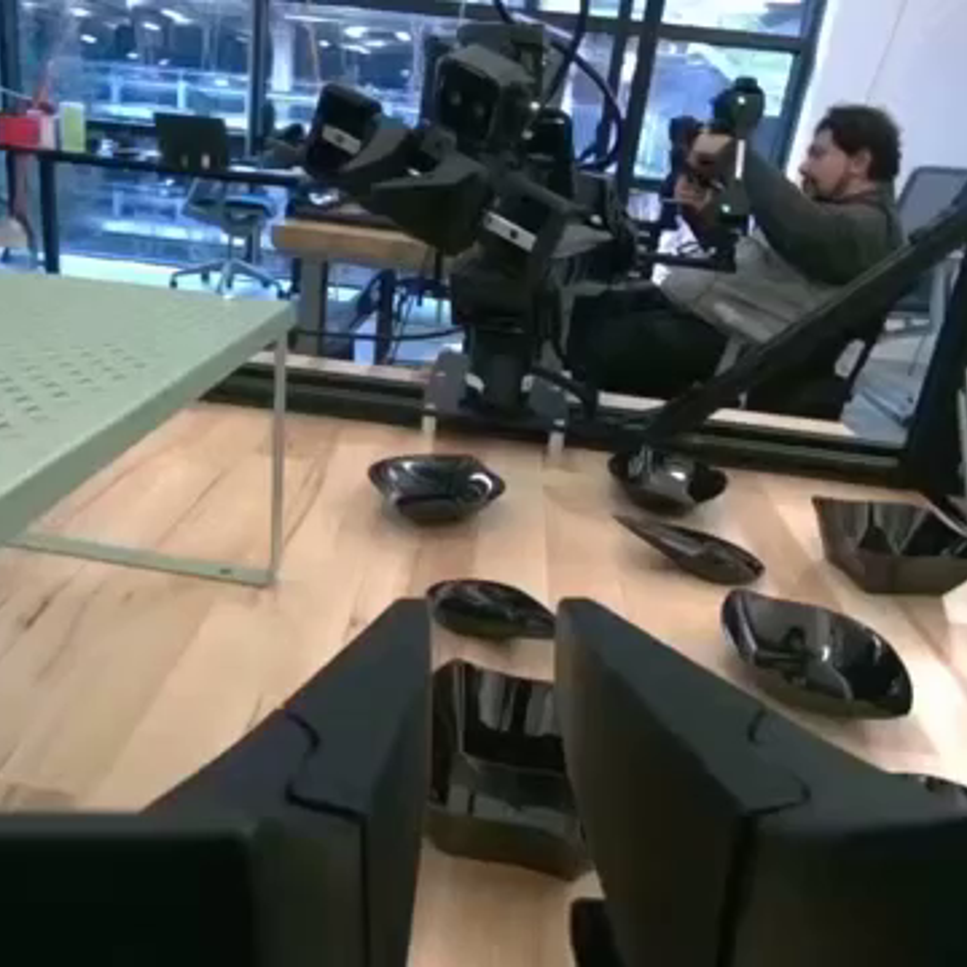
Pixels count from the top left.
(1) Which way should you move, and how far in each direction, so you point directly at the black plate at pixel 823,659?
Solution: right 7.2 inches, then down 6.4 inches
(2) How far forward, along the gripper's axis, is the black plate at pixel 823,659 from the tips of the jaws?
Solution: 10.5 inches
